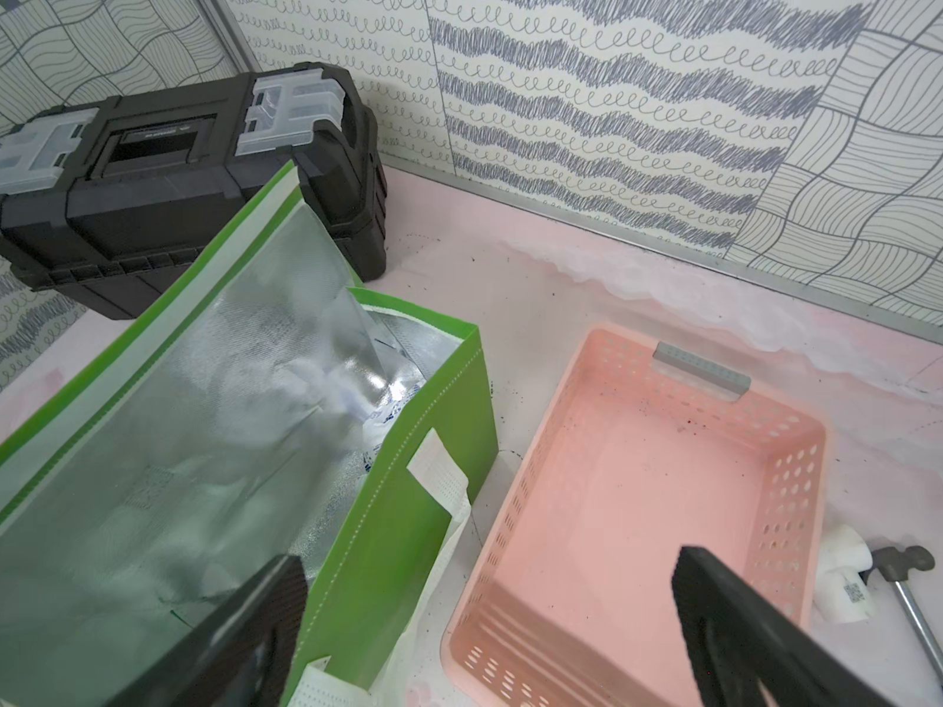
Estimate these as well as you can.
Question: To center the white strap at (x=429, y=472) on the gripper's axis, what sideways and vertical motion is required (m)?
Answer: The sideways and vertical offset from the gripper's axis to the white strap at (x=429, y=472) is 0.035 m to the left and 0.083 m down.

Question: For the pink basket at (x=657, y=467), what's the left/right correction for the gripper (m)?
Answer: With respect to the gripper tips, the lateral displacement of the pink basket is 0.170 m to the right.

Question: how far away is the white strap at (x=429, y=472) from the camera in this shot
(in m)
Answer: The camera depth at the white strap at (x=429, y=472) is 0.238 m.

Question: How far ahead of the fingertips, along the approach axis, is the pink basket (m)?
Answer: Looking down the gripper's axis, the fingertips are behind the pink basket by 0.242 m.

